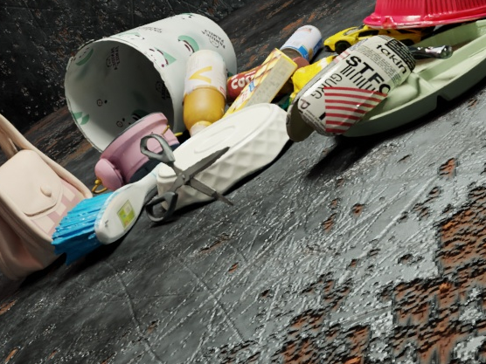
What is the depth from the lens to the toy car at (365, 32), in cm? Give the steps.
Edge pixels: (323, 41), (426, 31)
True size parallel to the image plane ~ 13.9 cm
Size in the image = sqrt((426 - 323)**2 + (41 - 31)**2) = 103 px
Focal length ~ 800 px
Distance = focal length * true size / size in the image = 800 * 13.9 / 103 = 108.0 cm
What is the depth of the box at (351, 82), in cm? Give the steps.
Edge pixels: (290, 139), (401, 43)
True size parallel to the image plane ~ 16.0 cm
Size in the image = sqrt((401 - 290)**2 + (139 - 43)**2) = 147 px
Distance = focal length * true size / size in the image = 800 * 16.0 / 147 = 87.1 cm
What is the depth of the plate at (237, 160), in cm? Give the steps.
Edge pixels: (155, 197), (286, 113)
True size parallel to the image plane ~ 20.3 cm
Size in the image = sqrt((286 - 155)**2 + (197 - 113)**2) = 156 px
Distance = focal length * true size / size in the image = 800 * 20.3 / 156 = 104.1 cm
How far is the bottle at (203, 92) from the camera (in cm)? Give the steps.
Edge pixels: (205, 49), (200, 130)
True size parallel to the image plane ~ 13.0 cm
Size in the image = sqrt((205 - 200)**2 + (130 - 49)**2) = 81 px
Distance = focal length * true size / size in the image = 800 * 13.0 / 81 = 128.4 cm
